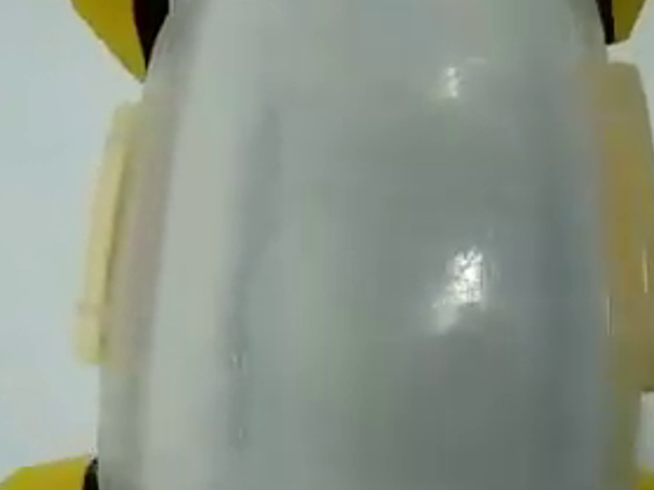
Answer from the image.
What's the distance to the point at (212, 3) from the camera position in mm? Roughly is fine. Just the number.

115

What's the distance to the point at (139, 186) from the camera position in mm? Roughly is fine. Just the number.

103

What's the distance to the yellow latches at (634, 223) from the camera position in mm? Roughly is fine. Just the number.

78

What's the distance to the point at (50, 406) from the camera position in mm? Roughly is fine. Just the number.

191

